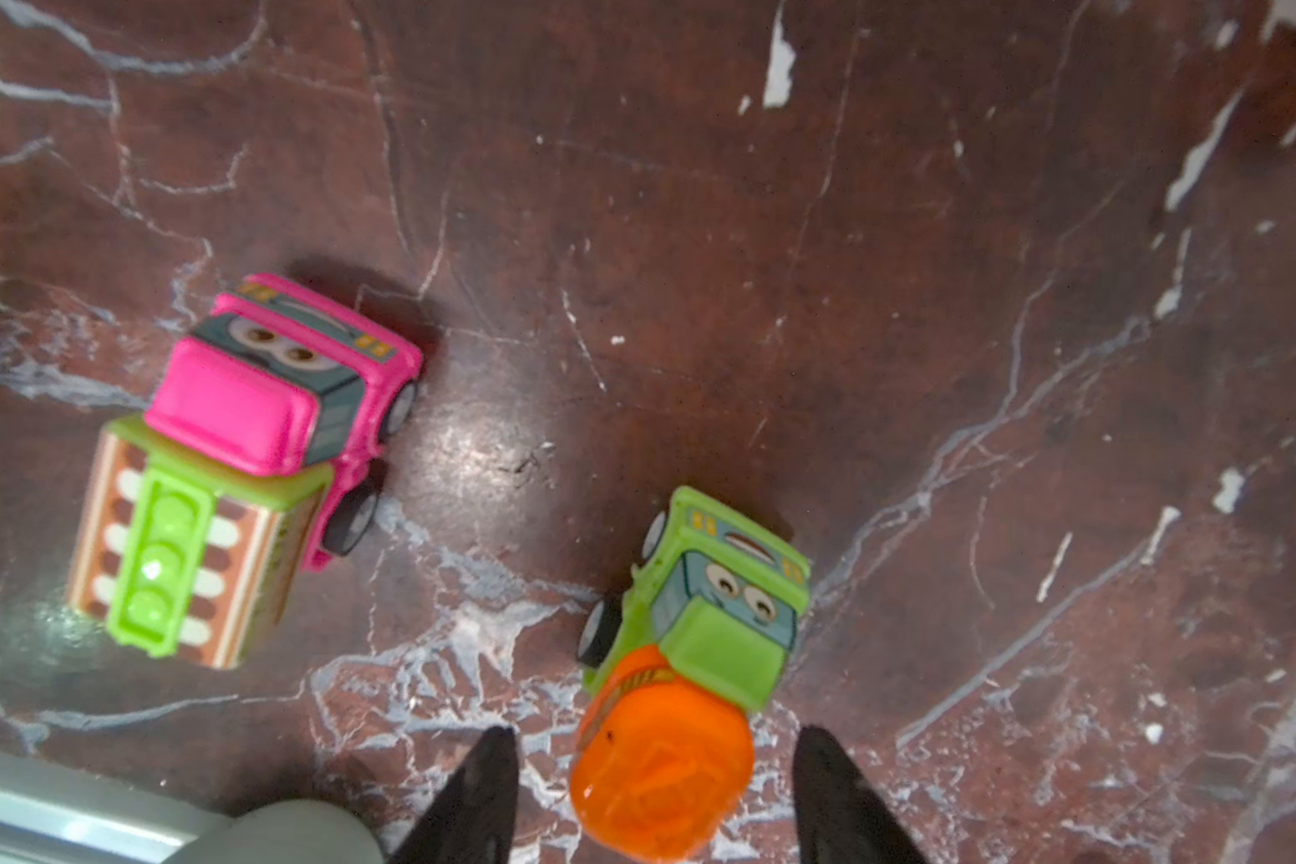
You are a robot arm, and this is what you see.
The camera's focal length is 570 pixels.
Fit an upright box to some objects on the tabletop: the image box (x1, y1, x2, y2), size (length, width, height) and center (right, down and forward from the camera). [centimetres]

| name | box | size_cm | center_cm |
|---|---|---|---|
| pink toy truck | [69, 274, 422, 668] | [4.9, 2.9, 3.4] | [-6.0, 0.4, 9.2] |

